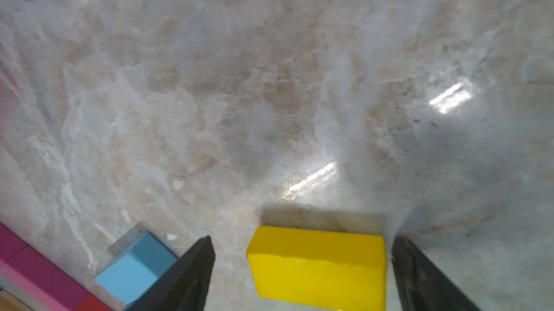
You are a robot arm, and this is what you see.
**Question:** whats the distance to the magenta block at column 48, row 283 from the gripper fingers
Roughly is fine.
**Answer:** 24 centimetres.

**Question:** Euclidean distance, fingertips → the yellow block at column 324, row 269? Roughly is fine.
**Answer:** 1 centimetre.

